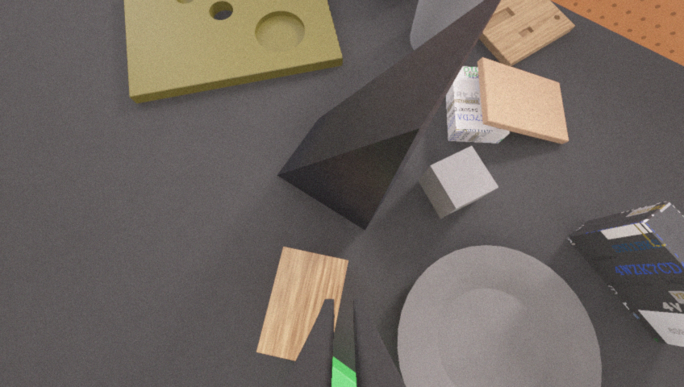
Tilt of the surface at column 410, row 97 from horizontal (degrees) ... 64°
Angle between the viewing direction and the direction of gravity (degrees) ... 16°
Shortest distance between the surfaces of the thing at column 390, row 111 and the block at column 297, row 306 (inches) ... 1.3 inches
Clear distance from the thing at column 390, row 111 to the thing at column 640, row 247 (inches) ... 5.6 inches
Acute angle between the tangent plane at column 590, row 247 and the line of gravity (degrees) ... 0°
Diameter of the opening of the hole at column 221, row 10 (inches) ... 0.9 inches
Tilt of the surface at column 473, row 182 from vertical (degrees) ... 90°
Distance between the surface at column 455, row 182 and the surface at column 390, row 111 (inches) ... 5.2 inches
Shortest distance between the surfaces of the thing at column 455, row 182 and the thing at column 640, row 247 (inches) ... 3.0 inches
